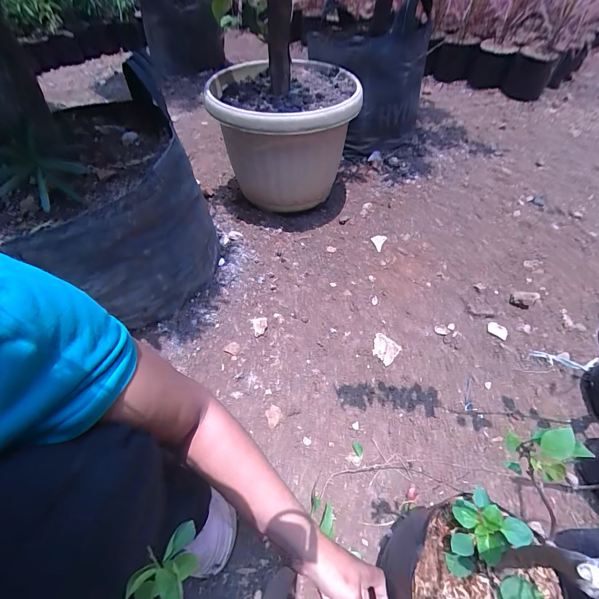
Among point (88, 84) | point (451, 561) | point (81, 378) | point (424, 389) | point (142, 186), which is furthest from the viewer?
point (88, 84)

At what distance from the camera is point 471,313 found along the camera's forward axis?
70.5 centimetres

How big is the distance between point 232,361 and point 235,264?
9.83 inches

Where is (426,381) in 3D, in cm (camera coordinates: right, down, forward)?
(25.2, 16.4, 62.1)

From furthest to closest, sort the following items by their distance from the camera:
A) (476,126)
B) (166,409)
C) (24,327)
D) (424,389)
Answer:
(476,126) → (424,389) → (166,409) → (24,327)

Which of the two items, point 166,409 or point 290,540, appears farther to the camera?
point 290,540

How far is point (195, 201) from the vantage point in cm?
62.3

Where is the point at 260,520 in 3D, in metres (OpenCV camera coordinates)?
(-0.046, 0.261, 0.371)

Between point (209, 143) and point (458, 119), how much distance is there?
91.8 centimetres

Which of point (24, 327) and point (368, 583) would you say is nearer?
point (24, 327)

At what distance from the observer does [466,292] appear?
0.737 metres

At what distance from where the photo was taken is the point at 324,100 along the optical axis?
0.711 m

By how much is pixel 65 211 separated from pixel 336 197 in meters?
0.685

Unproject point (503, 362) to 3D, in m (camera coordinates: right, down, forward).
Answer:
(0.421, 0.131, 0.647)

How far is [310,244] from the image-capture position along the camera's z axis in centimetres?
84.5

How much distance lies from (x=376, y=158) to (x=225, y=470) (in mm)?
983

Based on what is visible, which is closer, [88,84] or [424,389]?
[424,389]

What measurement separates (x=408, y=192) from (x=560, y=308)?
484mm

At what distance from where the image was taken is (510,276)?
75.6cm

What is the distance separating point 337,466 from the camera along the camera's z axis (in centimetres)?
53.2

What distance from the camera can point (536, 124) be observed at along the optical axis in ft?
3.468

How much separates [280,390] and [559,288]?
2.246 feet

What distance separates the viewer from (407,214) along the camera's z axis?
35.03 inches
